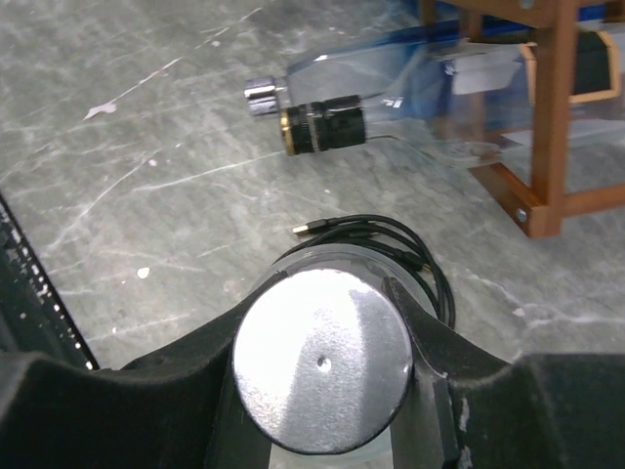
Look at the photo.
Query: A tray lid slides in from the camera's right side. Which is hidden last: the silver cap at (320,344) or the bottle at (441,98)?
A) the silver cap
B) the bottle
Result: A
Query: Suppose both were swapped for identical balls at the same spots. Which ball would appear larger, the silver cap at (320,344) or the bottle at (441,98)?
A) the silver cap
B) the bottle
Result: A
Query: If only the left half of the picture were blacked out, would the bottle at (441,98) be mostly blacked out too?
A) yes
B) no
Result: B
Query: Which is nearer to bumping into the top border of the picture: the bottle at (441,98) or the silver cap at (320,344)?
A) the silver cap
B) the bottle
Result: B
Query: If the gripper traveled in a straight line from the camera to each object, which trip would be longer, the bottle at (441,98) or the silver cap at (320,344)?
A) the silver cap
B) the bottle
Result: B
